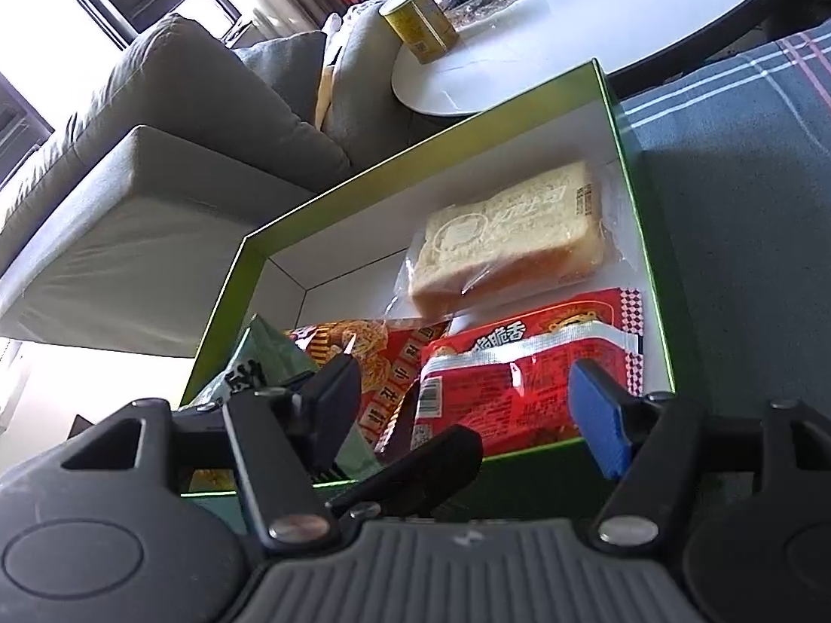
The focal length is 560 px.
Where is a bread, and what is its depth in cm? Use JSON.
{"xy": [535, 233], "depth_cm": 26.9}
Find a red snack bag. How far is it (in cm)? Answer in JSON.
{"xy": [505, 390], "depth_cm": 21.7}
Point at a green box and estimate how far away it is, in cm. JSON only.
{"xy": [330, 261], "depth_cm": 38.9}
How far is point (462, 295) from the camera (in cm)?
28.1
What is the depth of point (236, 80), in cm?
58.3
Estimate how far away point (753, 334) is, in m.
0.201
